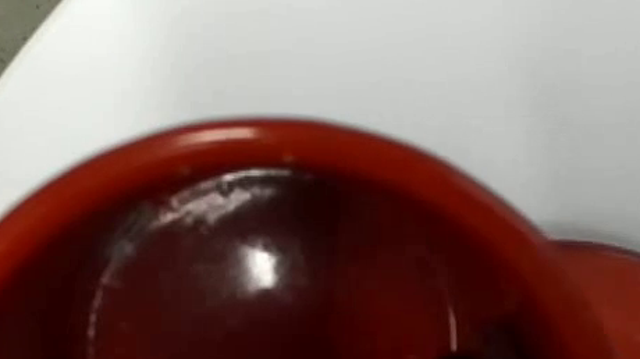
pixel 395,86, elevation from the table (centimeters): 0.0
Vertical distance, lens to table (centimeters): 39.8
